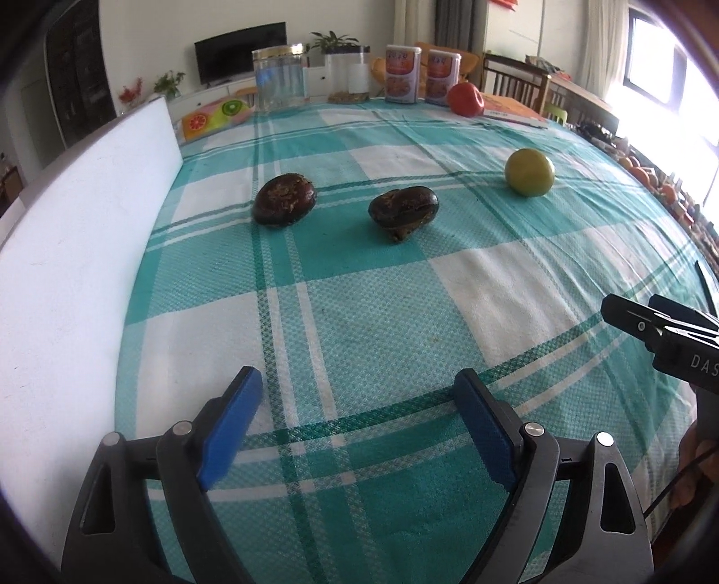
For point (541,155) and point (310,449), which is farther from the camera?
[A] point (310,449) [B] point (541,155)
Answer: B
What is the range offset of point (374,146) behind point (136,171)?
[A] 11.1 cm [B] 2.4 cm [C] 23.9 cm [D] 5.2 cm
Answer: A
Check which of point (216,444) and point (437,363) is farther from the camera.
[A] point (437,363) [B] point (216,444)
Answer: A
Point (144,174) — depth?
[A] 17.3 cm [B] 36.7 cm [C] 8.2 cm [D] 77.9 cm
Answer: A
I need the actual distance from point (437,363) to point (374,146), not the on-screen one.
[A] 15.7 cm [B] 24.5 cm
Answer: B
